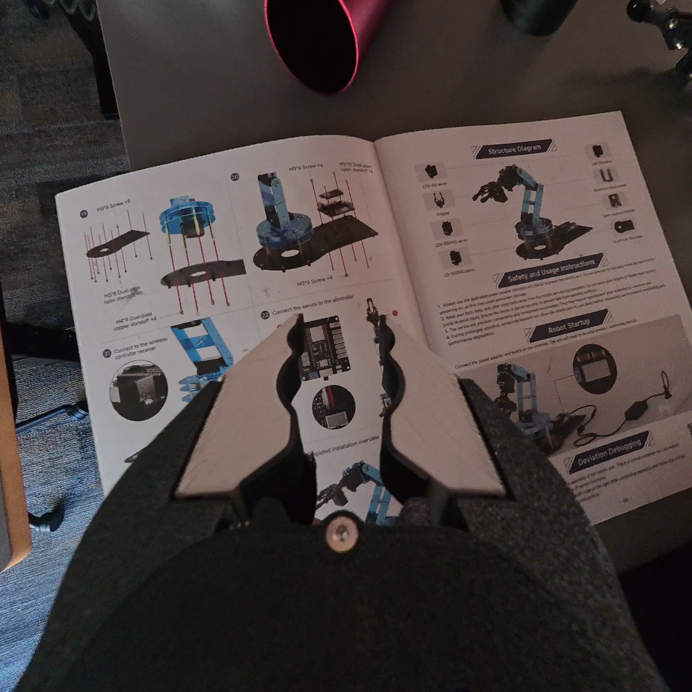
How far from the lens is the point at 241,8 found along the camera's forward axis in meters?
0.202

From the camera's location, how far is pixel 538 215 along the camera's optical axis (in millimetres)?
212

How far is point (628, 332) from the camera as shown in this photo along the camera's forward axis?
0.210m

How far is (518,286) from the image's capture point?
20.2cm

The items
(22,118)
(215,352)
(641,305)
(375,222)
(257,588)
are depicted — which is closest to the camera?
(257,588)

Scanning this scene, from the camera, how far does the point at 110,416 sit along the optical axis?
0.551 ft

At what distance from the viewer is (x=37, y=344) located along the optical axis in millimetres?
612

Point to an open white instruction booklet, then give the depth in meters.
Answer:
(337,225), 0.184 meters

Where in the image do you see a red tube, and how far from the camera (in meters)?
(318, 45), 0.200 meters

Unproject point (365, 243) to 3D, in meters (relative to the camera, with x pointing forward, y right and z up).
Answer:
(0.187, 0.013, 0.066)

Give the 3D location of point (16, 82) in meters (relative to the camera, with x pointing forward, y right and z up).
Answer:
(1.192, -1.352, 1.083)

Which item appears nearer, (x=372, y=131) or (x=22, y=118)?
(x=372, y=131)

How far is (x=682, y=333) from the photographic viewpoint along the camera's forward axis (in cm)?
21.6

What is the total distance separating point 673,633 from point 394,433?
0.891 feet

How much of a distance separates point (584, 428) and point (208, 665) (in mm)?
239

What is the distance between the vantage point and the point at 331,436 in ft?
0.556

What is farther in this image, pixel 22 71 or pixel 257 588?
pixel 22 71

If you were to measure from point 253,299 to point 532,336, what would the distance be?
18.6 cm

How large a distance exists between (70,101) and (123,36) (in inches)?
64.73

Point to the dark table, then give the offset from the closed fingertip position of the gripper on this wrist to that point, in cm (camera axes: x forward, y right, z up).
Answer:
[205,93], offset (3.9, -9.2, 15.2)
